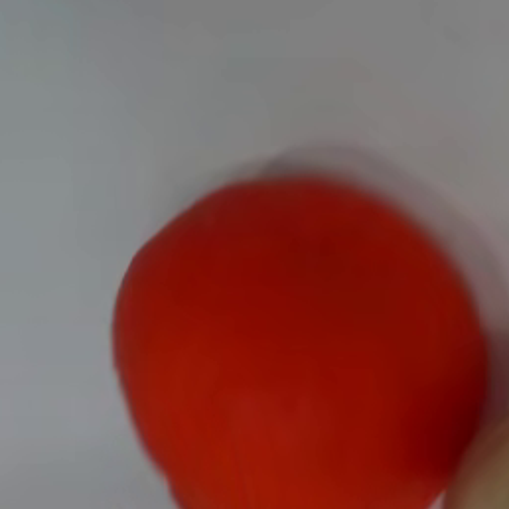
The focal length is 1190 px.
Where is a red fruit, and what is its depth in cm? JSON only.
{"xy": [302, 362], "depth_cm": 24.1}
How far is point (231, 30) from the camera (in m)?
0.318
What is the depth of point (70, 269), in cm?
35.2
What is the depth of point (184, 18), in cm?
32.7
